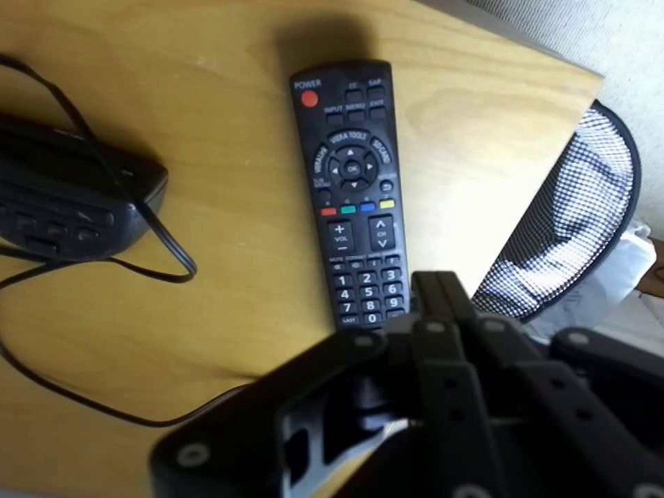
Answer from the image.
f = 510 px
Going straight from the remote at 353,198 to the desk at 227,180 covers 2.9 in.
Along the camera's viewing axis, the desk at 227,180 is 11.4 in out.
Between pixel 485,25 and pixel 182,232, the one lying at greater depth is pixel 182,232.
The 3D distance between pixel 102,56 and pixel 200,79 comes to 1.9 in.
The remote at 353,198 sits 10.9 in from the camera.
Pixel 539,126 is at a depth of 10.8 in.
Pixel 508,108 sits 10.6 in from the camera.
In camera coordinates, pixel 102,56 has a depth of 10.2 in.
